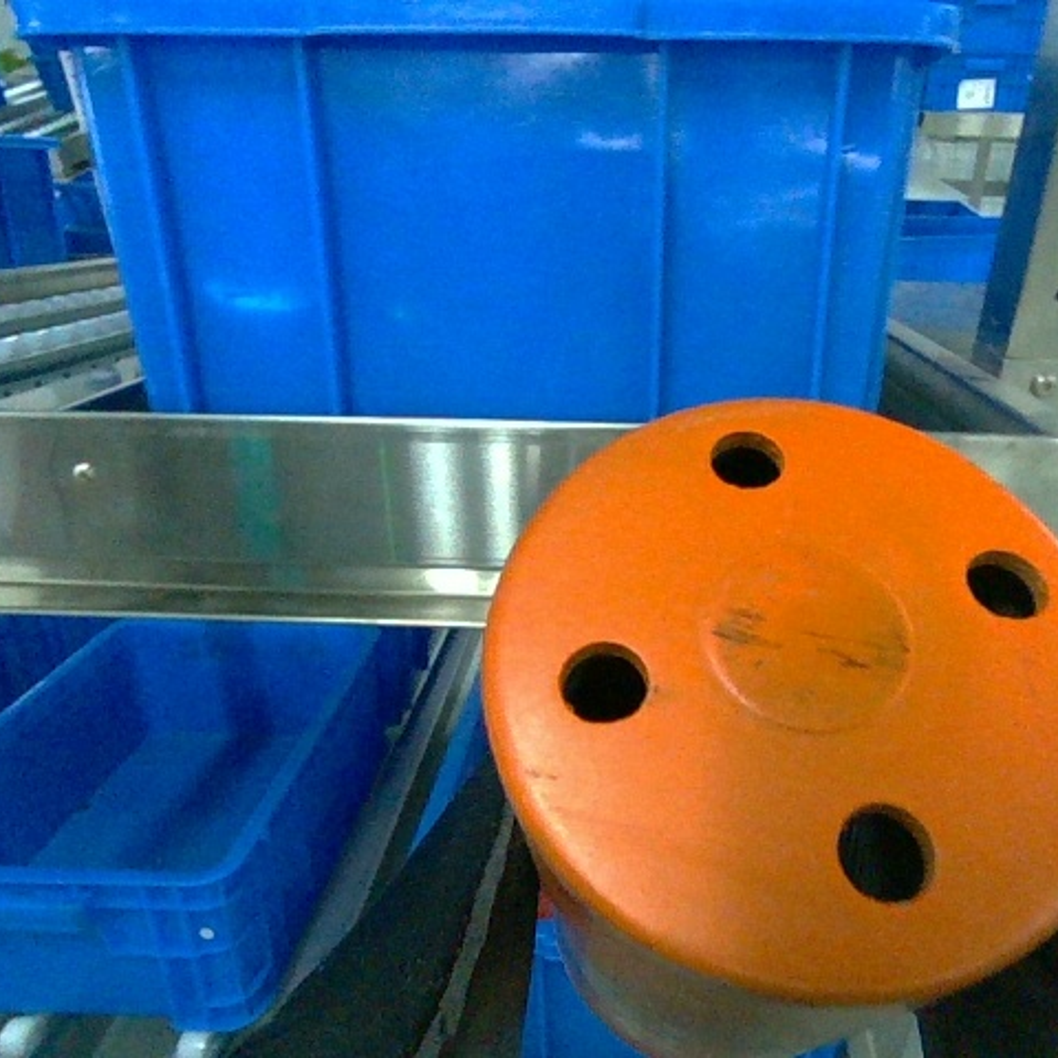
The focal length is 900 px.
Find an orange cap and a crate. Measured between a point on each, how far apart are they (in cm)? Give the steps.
Orange cap: at (814, 737), depth ≈ 6.2 cm
Crate: at (602, 208), depth ≈ 34.0 cm
Difference in the image plane ≈ 14.5 cm
Depth difference = 34.0 − 6.2 = 27.8 cm
Total distance = √(difference in the image plane² + depth difference²) = √(14.5² + 27.8²) = 31.4 cm
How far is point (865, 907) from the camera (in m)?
0.06
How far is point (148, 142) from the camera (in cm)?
33.6
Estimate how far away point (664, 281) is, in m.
0.35
